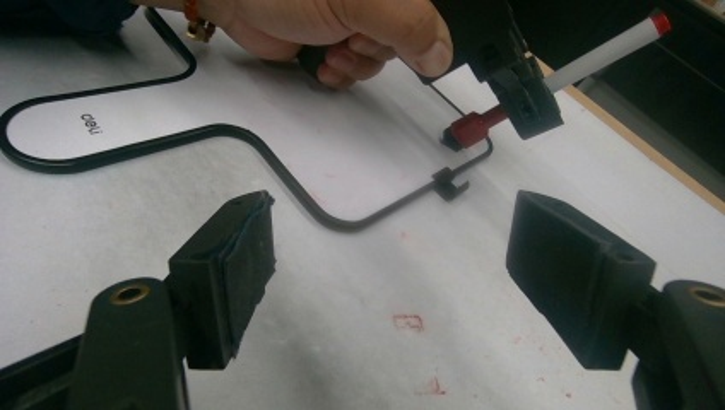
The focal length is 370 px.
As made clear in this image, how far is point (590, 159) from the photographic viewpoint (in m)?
0.319

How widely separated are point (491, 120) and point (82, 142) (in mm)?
213

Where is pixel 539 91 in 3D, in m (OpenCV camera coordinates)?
(0.094, -0.060, 0.197)

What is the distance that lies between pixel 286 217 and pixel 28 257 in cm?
9.1

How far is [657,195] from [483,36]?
0.270m

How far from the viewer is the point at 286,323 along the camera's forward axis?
141mm

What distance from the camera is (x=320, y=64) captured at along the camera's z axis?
21.3 centimetres

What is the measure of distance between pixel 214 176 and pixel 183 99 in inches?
1.96

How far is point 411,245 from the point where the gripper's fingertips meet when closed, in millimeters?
78

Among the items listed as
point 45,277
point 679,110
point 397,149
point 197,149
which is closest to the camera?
point 45,277

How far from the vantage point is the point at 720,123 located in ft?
4.058

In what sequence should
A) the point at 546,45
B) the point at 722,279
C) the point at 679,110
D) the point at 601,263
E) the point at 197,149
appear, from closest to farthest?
the point at 601,263 → the point at 197,149 → the point at 722,279 → the point at 679,110 → the point at 546,45

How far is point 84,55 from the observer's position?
7.39 inches

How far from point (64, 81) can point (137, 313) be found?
6.75 inches

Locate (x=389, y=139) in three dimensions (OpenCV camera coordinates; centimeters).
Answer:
(1.7, -4.0, 22.8)

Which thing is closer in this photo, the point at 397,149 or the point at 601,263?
the point at 601,263

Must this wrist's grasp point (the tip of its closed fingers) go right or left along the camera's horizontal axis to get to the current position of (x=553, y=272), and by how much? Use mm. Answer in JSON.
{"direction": "right", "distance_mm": 35}

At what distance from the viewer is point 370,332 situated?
15.1 cm

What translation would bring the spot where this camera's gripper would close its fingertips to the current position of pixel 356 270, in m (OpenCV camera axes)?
(-0.011, 0.023, 0.055)

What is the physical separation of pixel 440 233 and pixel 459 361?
67 millimetres

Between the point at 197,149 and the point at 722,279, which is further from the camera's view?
the point at 722,279

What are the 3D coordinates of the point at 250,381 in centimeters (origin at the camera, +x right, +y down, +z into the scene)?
(-3.8, 6.0, 12.5)

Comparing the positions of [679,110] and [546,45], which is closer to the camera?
[679,110]

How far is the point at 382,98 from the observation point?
253 millimetres

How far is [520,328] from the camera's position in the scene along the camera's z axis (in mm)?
180

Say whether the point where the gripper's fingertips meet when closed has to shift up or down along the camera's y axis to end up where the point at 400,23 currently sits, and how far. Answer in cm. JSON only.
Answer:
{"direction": "up", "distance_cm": 8.3}

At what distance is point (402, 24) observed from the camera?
0.508 ft
